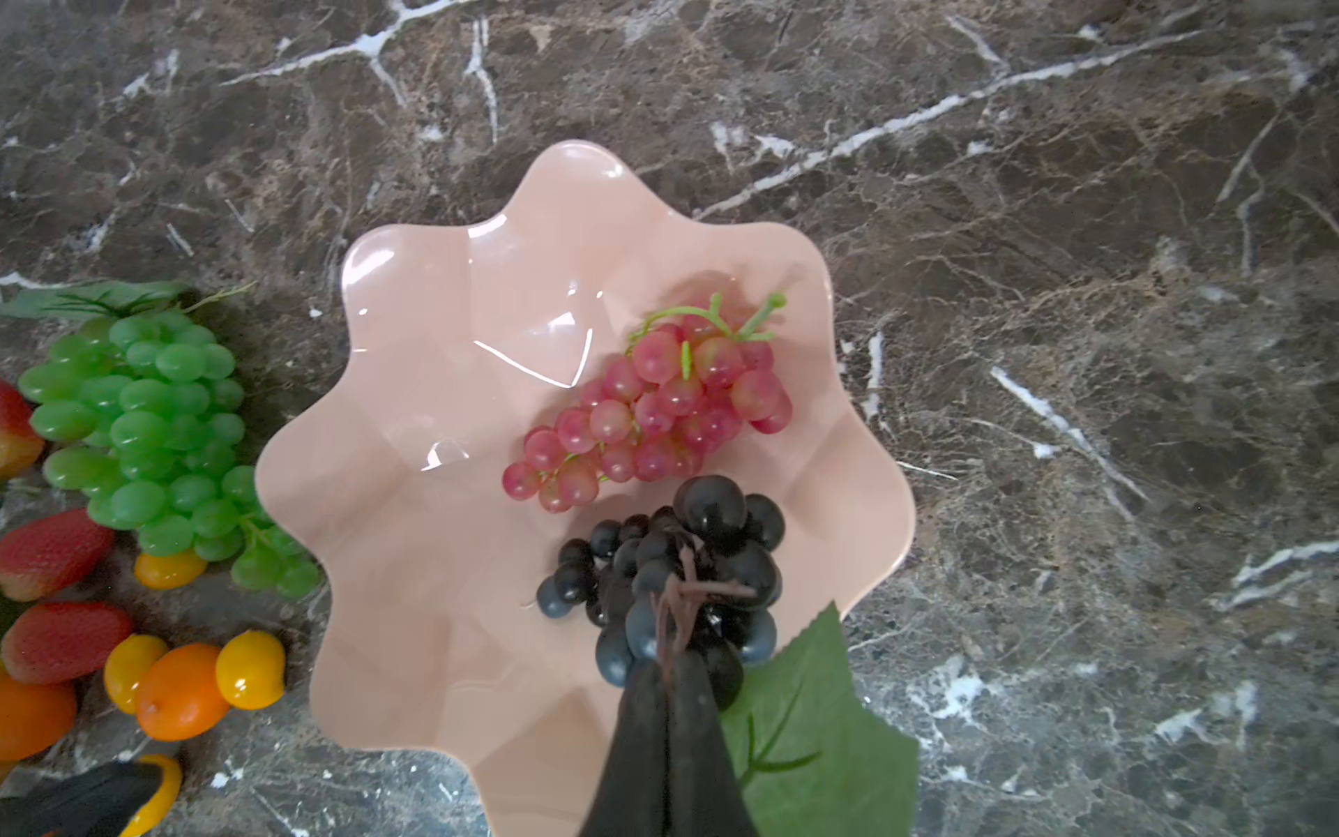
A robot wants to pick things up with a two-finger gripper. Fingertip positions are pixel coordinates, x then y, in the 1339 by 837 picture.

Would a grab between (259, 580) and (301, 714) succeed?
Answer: No

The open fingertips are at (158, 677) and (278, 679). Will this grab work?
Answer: No

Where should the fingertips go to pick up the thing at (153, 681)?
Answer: [[218, 612], [247, 734]]

